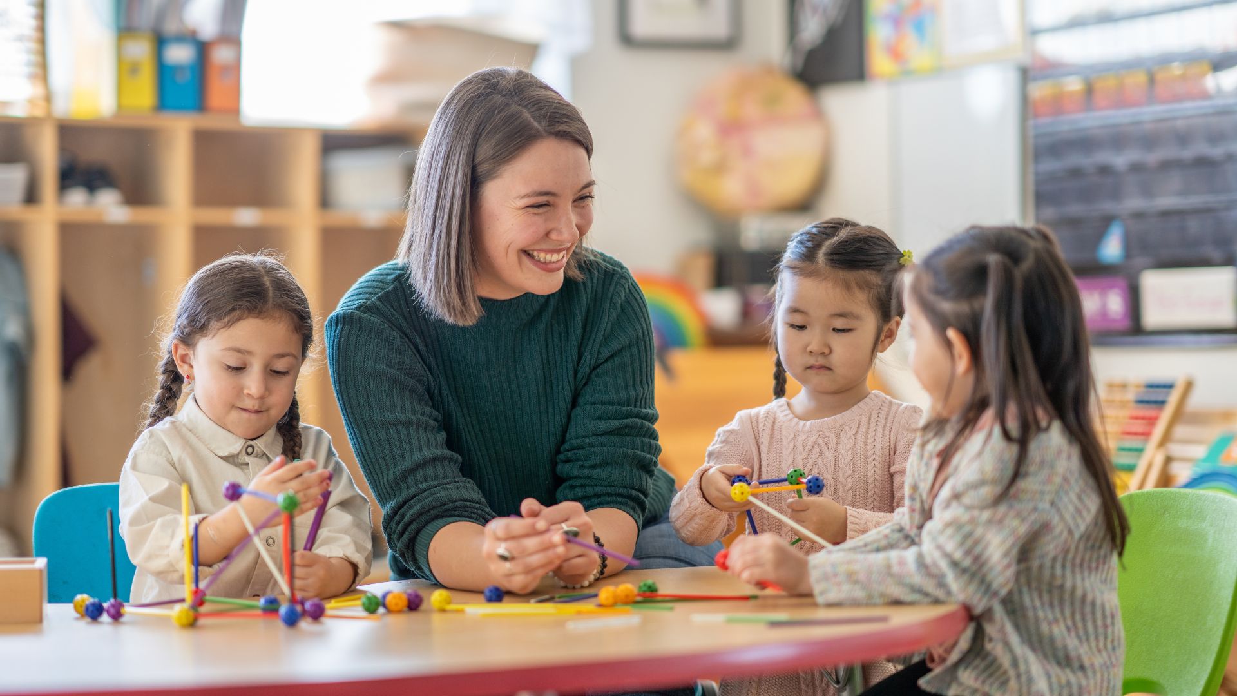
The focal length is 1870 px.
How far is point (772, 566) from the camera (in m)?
2.034
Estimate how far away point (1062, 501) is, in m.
1.994
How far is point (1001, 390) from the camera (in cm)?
201.6
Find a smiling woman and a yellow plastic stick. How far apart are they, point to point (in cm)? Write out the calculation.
Smiling woman: pixel (505, 358), depth ≈ 249.7 cm
Yellow plastic stick: pixel (187, 545), depth ≈ 211.6 cm
Difference across the image ≈ 39.7 cm
Depth difference = 249.7 - 211.6 = 38.1 cm
Straight-line distance = √(difference across the image² + depth difference²) = √(39.7² + 38.1²) = 55.0 cm
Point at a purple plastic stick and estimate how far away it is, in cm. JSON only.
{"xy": [236, 551], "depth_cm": 211.1}
